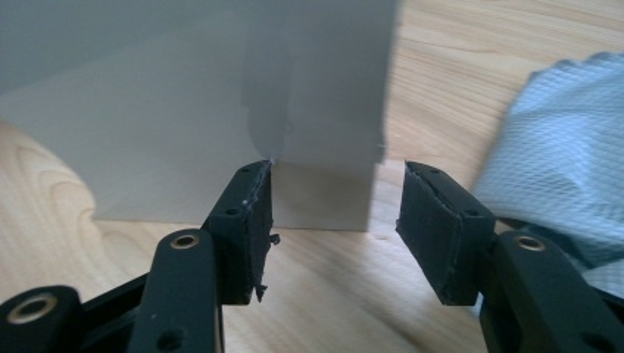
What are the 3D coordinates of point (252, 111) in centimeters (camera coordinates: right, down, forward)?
(-1.6, -1.8, 8.9)

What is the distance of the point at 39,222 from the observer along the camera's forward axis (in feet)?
0.532

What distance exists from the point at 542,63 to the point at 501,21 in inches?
1.89

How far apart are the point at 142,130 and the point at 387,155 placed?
0.374ft

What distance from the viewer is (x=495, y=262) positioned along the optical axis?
6.7cm

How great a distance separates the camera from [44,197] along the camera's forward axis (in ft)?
0.559

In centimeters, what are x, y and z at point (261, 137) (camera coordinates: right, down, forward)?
(-1.5, -1.2, 9.6)

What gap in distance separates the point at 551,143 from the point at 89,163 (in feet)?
0.609

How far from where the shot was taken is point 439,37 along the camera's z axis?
0.215 metres

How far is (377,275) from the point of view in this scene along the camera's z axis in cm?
13.3

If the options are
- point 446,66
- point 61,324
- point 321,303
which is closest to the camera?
point 61,324

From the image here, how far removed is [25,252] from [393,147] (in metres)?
0.189

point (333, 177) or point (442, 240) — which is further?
point (333, 177)

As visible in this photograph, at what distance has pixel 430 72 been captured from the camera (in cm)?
19.7

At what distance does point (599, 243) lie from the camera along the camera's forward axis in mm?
106

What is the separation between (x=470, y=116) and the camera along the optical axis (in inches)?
6.89

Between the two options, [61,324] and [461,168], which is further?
[461,168]
